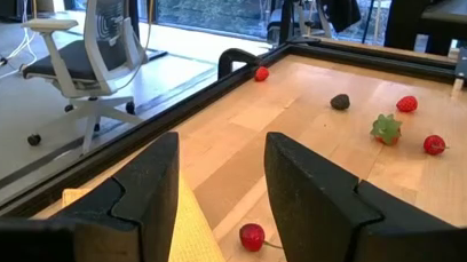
Q1. Which way would a fan aimed from the red berry located at <433, 141> at the red fruit located at <252, 231> push the air, left or right as seen by the camera?
A1. left

Q2. Would you agree or disagree with calling it a mistake to say the red berry located at <433, 141> is left of the gripper from the camera's view?
A2. agree

Q3. If horizontal pixel positions are counted from the image's right edge, is the red fruit located at <252, 231>'s value smaller or larger than the gripper's?
A3. smaller

